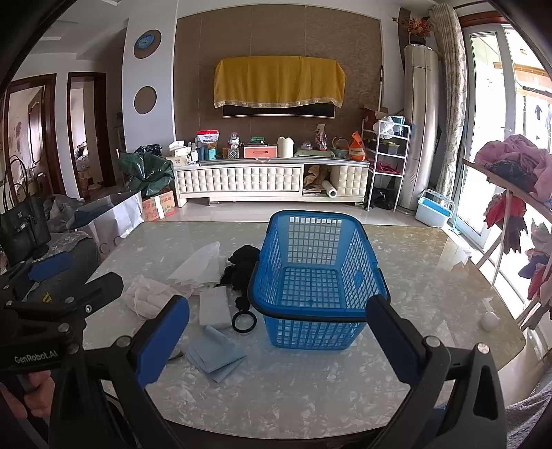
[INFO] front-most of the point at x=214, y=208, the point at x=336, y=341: the point at x=336, y=341
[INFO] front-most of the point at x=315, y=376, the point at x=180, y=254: the point at x=315, y=376
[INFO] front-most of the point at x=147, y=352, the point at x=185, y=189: the point at x=147, y=352
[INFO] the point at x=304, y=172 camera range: 1.88 m
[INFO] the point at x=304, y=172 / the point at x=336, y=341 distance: 1.77 m
